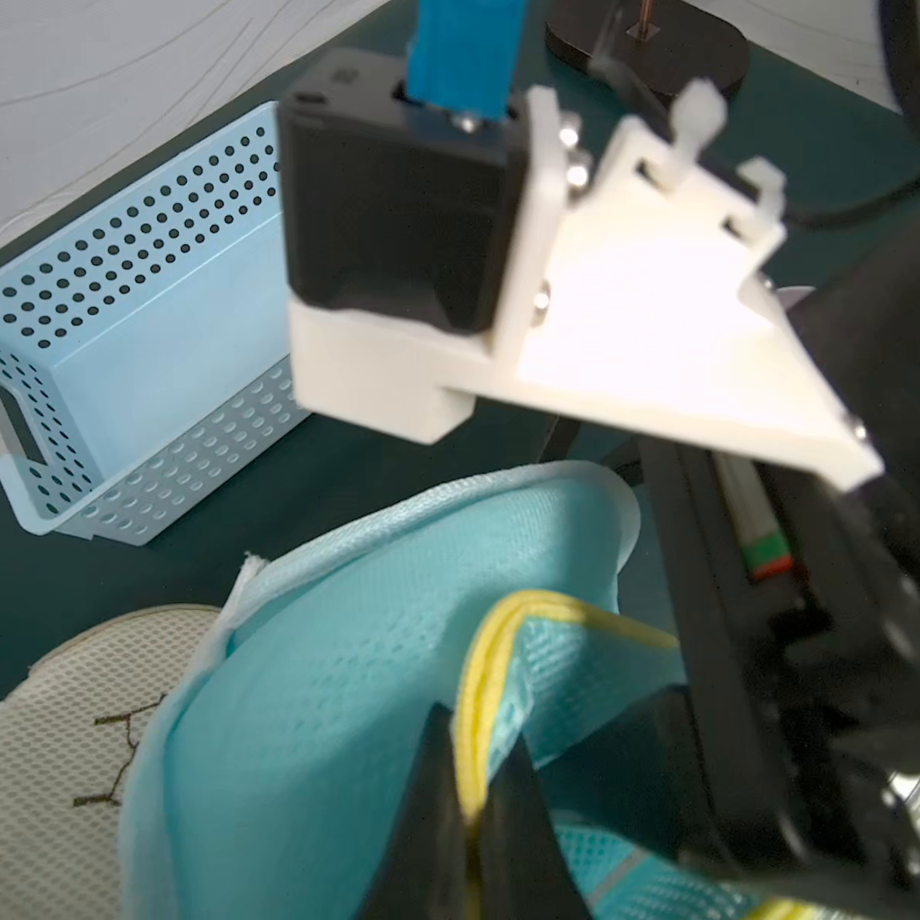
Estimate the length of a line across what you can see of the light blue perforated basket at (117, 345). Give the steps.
Physical size ≈ 21.9 cm
Edge pixels: (84, 215), (243, 465)
Size in the image = √((243 − 84)² + (465 − 215)²) = 296 px
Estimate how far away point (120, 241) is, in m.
0.415
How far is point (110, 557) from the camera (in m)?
0.375
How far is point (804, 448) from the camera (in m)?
0.085
